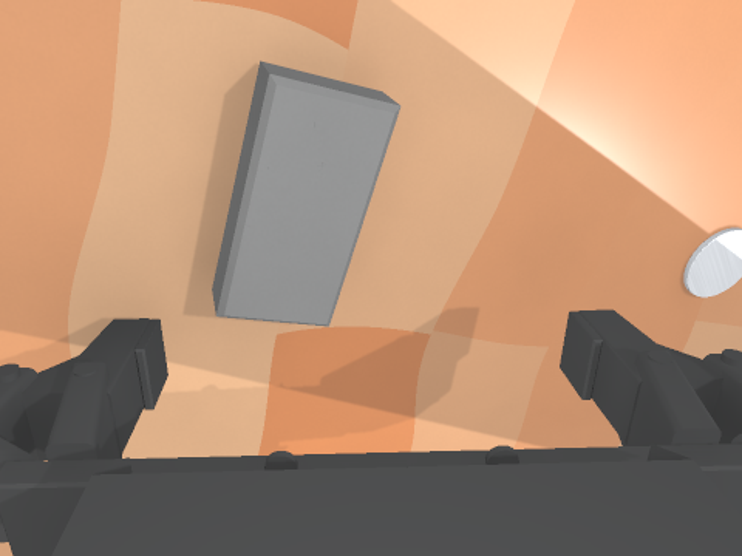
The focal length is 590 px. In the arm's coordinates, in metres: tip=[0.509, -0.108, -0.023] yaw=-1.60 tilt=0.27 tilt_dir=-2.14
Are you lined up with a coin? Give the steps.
Coin: pixel (719, 261)
Going straight down, the gripper lands at: (343, 297)
Offset right in the image ≈ 0.126 m
Offset up in the image ≈ -0.007 m, after correcting for the viewing angle (in raw pixels, the point is above the landing spot)
Image right, in the arm's axes = (cos(yaw), sin(yaw)) = (cos(-1.60), sin(-1.60)) = (-0.029, -1.000)
Image up, in the arm's axes = (-sin(yaw), cos(yaw)) = (1.000, -0.029)
Move = offset right × image right + offset up × image up = 0.126 × (-0.029, -1.000) + (-0.007) × (1.000, -0.029) = (-0.011, -0.126) m
Goal = tip + move = (0.509, -0.108) + (-0.011, -0.126) = (0.498, -0.234) m
Length of the move = √((-0.011)² + (-0.126)²) = 0.126 m
Lined up (within 0.02 m)? 0.126 ≥ 0.02, so no
